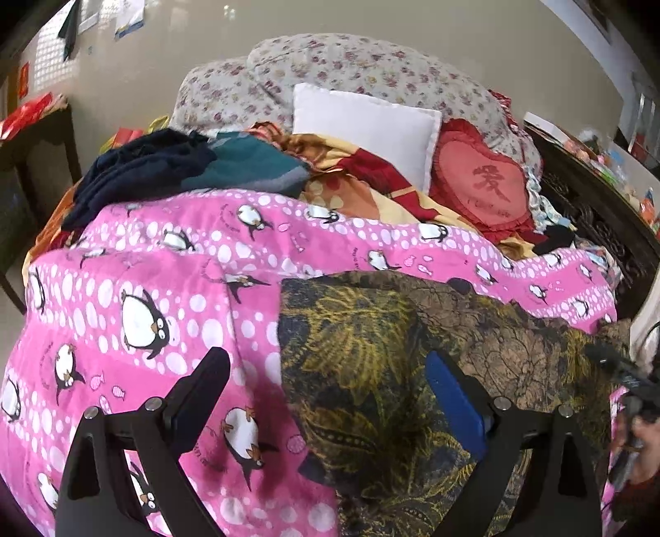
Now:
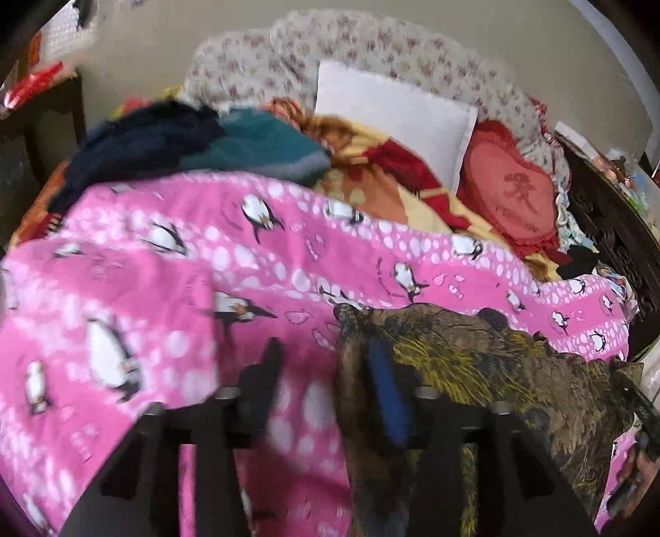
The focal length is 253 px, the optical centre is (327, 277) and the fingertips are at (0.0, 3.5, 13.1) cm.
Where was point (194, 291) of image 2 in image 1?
[207, 269]
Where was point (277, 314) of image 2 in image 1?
[271, 283]
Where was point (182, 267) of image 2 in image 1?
[195, 257]
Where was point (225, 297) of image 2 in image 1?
[231, 275]
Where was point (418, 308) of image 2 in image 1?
[383, 272]
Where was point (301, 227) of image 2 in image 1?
[287, 227]
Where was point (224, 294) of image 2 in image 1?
[230, 274]
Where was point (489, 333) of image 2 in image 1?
[452, 295]
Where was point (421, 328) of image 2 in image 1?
[389, 290]
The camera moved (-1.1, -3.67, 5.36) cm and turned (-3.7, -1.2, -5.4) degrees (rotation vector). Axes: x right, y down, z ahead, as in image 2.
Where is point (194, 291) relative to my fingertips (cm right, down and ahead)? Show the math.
In image 1: (207, 269)
Lens distortion: large, but it has little effect on this depth
Corrected for the turn = (207, 269) rotated by (3.7, 1.2, 5.4) degrees = (215, 242)
Parallax in y = 242 − 291 = -49 px
Pixels from centre = 242 − 277 = -35 px
Depth = (focal length × move down − pixels from centre × move ahead) ÷ parallax = (253 × (-3.67) − (-35) × 5.36) ÷ (-49) = (-928.51 − (-187.6)) ÷ (-49) = -740.91 ÷ (-49) = 15.1 cm
Right of the camera ≈ -8.8 cm
Down from the camera ≈ 0.9 cm
From the fingertips = (right, down, depth) − fingertips = (-8.8, 0.9, 15.1) − (0.0, 3.5, 13.1) = (-8.8, -2.6, 2.0) cm
Between the fingers? no
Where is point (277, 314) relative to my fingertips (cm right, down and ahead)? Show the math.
In image 1: (271, 283)
Lens distortion: small
Corrected for the turn = (271, 283) rotated by (3.7, 1.2, 5.4) degrees = (277, 262)
Parallax in y = 262 − 314 = -52 px
Pixels from centre = 262 − 277 = -15 px
Depth = (focal length × move down − pixels from centre × move ahead) ÷ parallax = (253 × (-3.67) − (-15) × 5.36) ÷ (-52) = (-928.51 − (-80.4)) ÷ (-52) = -848.11 ÷ (-52) = 16.3 cm
Right of the camera = (x − centre x) × depth ÷ focal length = (277 − 327) × 16.3 ÷ 253 = -3.2 cm
Down from the camera = (y − centre y) × depth ÷ focal length = (314 − 277) × 16.3 ÷ 253 = 2.4 cm
From the fingertips = (right, down, depth) − fingertips = (-3.2, 2.4, 16.3) − (0.0, 3.5, 13.1) = (-3.2, -1.1, 3.2) cm
Between the fingers? no
